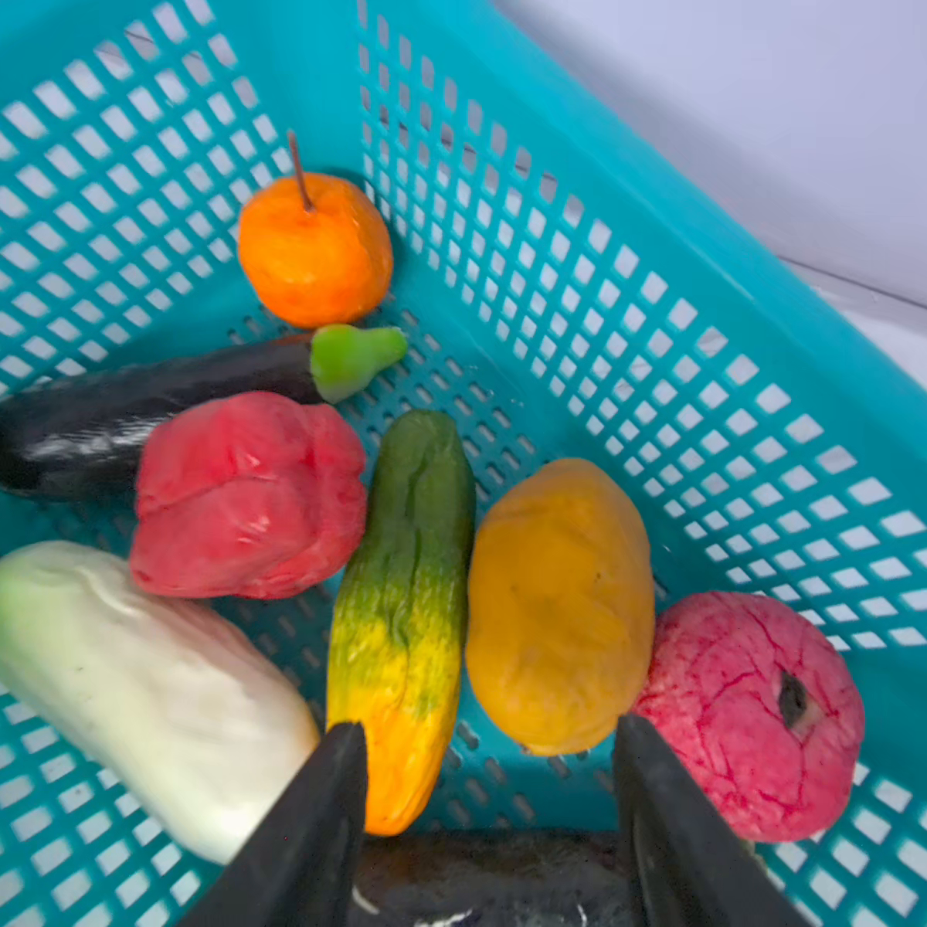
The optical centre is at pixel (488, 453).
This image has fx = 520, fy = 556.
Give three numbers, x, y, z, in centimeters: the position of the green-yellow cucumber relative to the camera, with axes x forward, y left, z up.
(15.1, 2.3, -4.2)

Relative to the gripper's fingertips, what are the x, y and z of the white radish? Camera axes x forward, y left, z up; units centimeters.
(6.0, 10.2, -1.5)

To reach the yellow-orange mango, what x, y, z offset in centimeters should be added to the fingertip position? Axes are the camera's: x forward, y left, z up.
(4.6, -2.1, 1.2)

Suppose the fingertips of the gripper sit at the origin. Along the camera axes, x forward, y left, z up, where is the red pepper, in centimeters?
(5.5, 6.6, 3.7)

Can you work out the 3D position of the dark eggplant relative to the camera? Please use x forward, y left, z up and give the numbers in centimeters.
(18.7, 12.4, 1.0)

